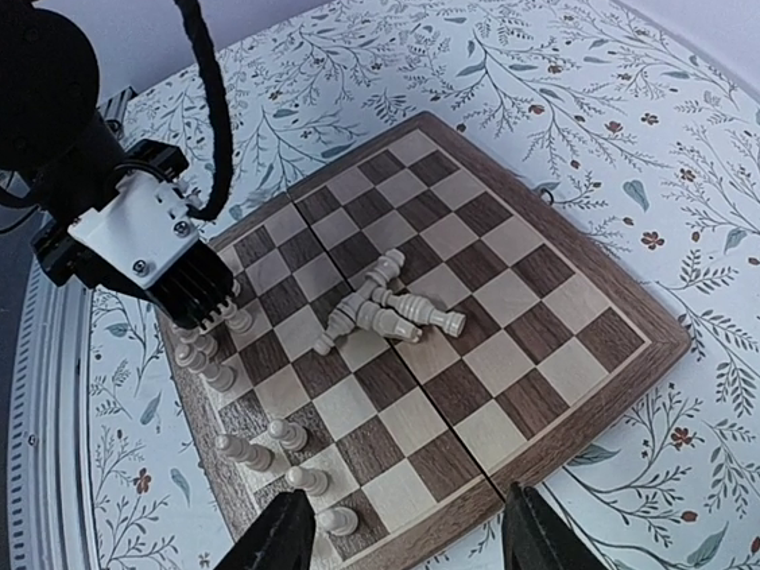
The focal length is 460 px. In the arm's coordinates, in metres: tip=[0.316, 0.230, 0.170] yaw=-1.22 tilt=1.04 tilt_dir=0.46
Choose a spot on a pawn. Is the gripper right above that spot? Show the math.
Pawn: pixel (310, 480)
Spot straight below the gripper: (459, 530)
Error right in the image ≈ -0.075 m
Error up in the image ≈ 0.028 m
Image right, in the arm's axes = (cos(yaw), sin(yaw)) = (cos(-1.22), sin(-1.22)) = (0.344, -0.939)
Image up, in the arm's axes = (-sin(yaw), cos(yaw)) = (0.939, 0.344)
Move = error right × image right + error up × image up = -0.075 × (0.344, -0.939) + 0.028 × (0.939, 0.344) = (0.000, 0.080) m
New position = tip + move = (0.316, 0.230) + (0.000, 0.080) = (0.316, 0.310) m
Distance to move = √(0.000² + 0.080²) = 0.080 m
Lined up (within 0.02 m)? 0.080 ≥ 0.02, so no
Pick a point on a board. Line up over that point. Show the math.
Board: pixel (425, 427)
Spot straight below the gripper: (459, 530)
Error right in the image ≈ -0.015 m
Error up in the image ≈ 0.058 m
Image right, in the arm's axes = (cos(yaw), sin(yaw)) = (cos(-1.22), sin(-1.22)) = (0.344, -0.939)
Image up, in the arm's axes = (-sin(yaw), cos(yaw)) = (0.939, 0.344)
Move = error right × image right + error up × image up = -0.015 × (0.344, -0.939) + 0.058 × (0.939, 0.344) = (0.049, 0.034) m
New position = tip + move = (0.316, 0.230) + (0.049, 0.034) = (0.365, 0.264) m
Distance to move = √(0.049² + 0.034²) = 0.060 m
Already lined up (within 0.02 m)? 0.060 ≥ 0.02, so no
